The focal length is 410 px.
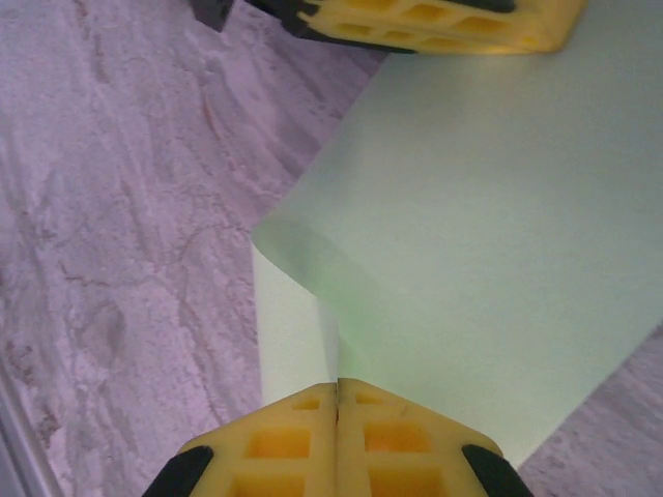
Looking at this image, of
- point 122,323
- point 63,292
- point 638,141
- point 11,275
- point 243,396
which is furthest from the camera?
point 11,275

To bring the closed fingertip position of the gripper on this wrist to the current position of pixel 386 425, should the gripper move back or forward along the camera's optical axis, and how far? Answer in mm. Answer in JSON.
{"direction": "back", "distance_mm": 23}

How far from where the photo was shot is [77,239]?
20.3 cm

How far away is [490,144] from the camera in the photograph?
4.23 inches

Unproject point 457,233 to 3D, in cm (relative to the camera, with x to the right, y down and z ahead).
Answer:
(3.4, -0.4, 10.9)

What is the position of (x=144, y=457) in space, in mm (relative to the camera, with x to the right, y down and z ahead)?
(-75, 83, 160)

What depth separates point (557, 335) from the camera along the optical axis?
95 mm

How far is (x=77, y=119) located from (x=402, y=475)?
0.242 metres

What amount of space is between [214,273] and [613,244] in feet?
0.409

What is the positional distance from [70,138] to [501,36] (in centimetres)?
22.2

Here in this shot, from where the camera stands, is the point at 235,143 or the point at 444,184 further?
the point at 235,143

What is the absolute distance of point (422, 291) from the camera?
112 mm

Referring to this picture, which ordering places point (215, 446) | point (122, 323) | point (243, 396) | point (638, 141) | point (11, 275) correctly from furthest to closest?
point (11, 275)
point (122, 323)
point (243, 396)
point (638, 141)
point (215, 446)

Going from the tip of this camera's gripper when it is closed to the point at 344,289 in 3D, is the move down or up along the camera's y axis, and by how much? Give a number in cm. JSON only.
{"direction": "up", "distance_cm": 2.3}

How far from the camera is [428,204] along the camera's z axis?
0.374 feet

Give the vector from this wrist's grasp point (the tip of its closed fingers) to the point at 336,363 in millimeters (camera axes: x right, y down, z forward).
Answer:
(0, 0, 30)

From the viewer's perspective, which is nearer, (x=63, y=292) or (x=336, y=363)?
(x=336, y=363)

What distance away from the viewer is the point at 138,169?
0.184m

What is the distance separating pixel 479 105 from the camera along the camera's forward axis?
110mm

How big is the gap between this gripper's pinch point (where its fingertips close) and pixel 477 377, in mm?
37

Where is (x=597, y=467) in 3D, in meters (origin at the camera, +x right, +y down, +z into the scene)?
(0.058, 0.048, 0.088)

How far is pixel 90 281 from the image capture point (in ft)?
0.633

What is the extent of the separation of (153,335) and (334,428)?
0.121 metres

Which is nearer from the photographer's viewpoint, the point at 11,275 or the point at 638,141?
the point at 638,141

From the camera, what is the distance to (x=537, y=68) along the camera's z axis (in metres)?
0.104

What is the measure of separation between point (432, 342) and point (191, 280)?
0.097 m

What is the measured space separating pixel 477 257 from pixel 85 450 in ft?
0.617
